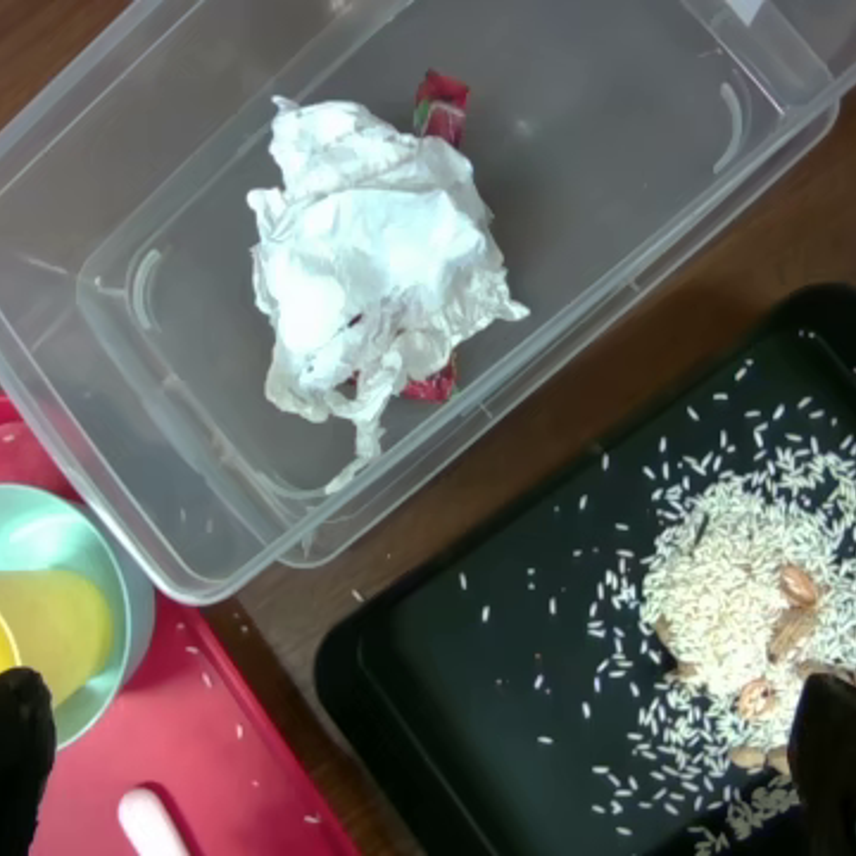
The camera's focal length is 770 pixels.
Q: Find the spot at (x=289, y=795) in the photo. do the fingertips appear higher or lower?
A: higher
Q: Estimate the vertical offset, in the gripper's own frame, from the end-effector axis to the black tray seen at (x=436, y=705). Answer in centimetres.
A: down: 19.0 cm
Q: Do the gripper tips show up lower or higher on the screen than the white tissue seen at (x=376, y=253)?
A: lower
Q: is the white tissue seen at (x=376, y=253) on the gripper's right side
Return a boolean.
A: false
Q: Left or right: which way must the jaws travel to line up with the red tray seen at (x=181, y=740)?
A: left
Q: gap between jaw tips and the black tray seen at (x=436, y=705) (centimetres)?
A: 27.1 cm
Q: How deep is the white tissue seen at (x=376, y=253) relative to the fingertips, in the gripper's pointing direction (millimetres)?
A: 241 mm
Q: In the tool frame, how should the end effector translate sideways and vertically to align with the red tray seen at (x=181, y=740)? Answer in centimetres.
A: left: 11.5 cm, down: 21.8 cm
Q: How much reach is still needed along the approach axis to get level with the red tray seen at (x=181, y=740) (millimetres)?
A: 198 mm
